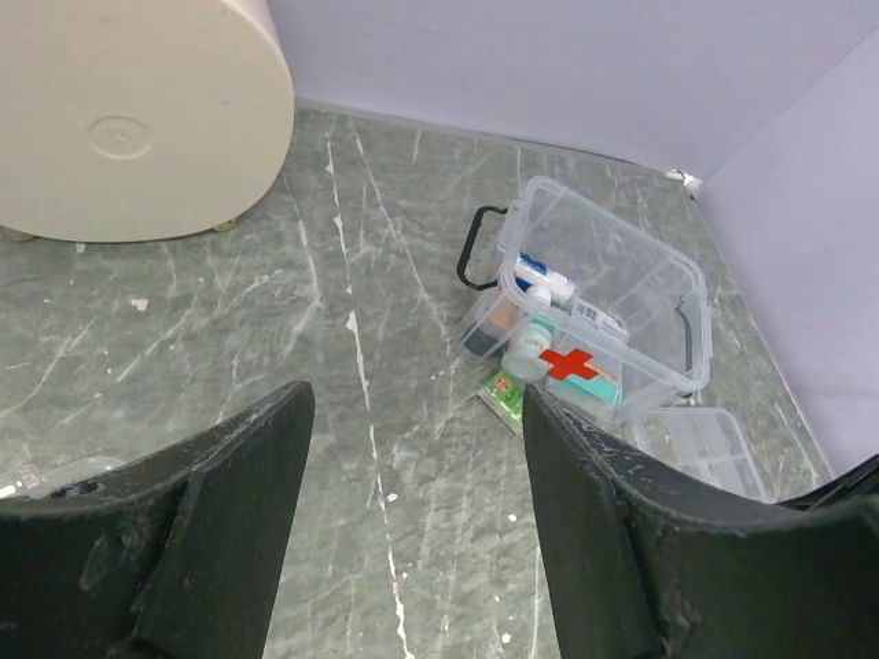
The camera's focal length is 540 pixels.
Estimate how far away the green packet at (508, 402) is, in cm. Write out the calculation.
Actual size: about 3.5 cm
Edge pixels: (497, 413), (523, 388)
Apparent size = sqrt((523 - 497)^2 + (413 - 388)^2) = 36 px
Distance = focal length * actual size / apparent size = 540 * 3.5 / 36 = 52.5 cm
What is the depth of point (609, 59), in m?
0.673
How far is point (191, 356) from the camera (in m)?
0.433
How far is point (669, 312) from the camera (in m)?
0.581
